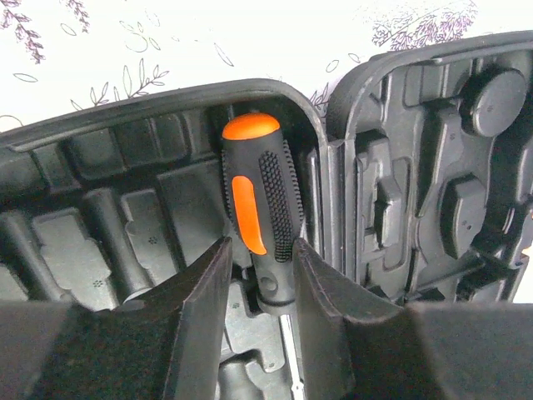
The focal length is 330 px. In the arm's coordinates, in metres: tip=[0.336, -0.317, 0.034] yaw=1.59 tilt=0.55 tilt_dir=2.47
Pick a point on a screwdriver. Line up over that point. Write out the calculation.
Screwdriver: at (265, 210)
Spot straight below the gripper: (260, 245)
Error right in the picture ≈ -0.002 m
Error up in the picture ≈ 0.022 m
Picture right, in the arm's axes = (cos(yaw), sin(yaw)) = (cos(1.59), sin(1.59)) = (-0.019, 1.000)
Picture up, in the arm's axes = (-sin(yaw), cos(yaw)) = (-1.000, -0.019)
Move = error right × picture right + error up × picture up = -0.002 × (-0.019, 1.000) + 0.022 × (-1.000, -0.019) = (-0.022, -0.002) m
Target = tip + move = (0.336, -0.317) + (-0.022, -0.002) = (0.314, -0.319) m
Distance to move = √((-0.022)² + (-0.002)²) = 0.022 m
Lined up before the move (within 0.02 m)? 0.022 ≥ 0.02, so no
